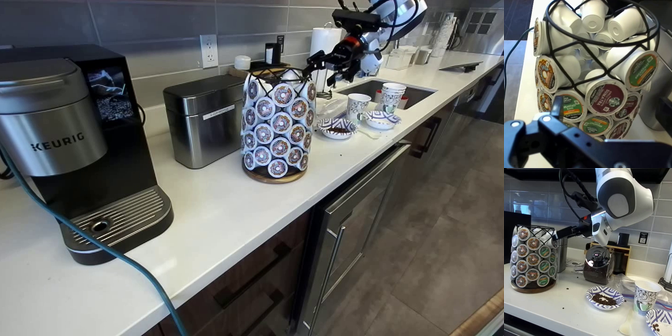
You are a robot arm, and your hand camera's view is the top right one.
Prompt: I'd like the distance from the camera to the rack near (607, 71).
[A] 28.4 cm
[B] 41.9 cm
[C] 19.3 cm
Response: [C] 19.3 cm

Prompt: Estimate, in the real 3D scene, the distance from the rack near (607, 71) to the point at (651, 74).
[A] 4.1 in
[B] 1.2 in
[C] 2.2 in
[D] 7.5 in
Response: [C] 2.2 in

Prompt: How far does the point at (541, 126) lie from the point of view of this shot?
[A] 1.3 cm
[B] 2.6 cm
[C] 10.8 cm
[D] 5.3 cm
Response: [C] 10.8 cm

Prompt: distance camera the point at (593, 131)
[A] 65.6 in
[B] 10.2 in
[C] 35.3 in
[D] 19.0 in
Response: [B] 10.2 in

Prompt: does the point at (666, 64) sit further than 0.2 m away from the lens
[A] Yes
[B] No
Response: [A] Yes

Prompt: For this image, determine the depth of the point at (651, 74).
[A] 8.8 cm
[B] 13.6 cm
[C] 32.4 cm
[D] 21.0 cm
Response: [D] 21.0 cm

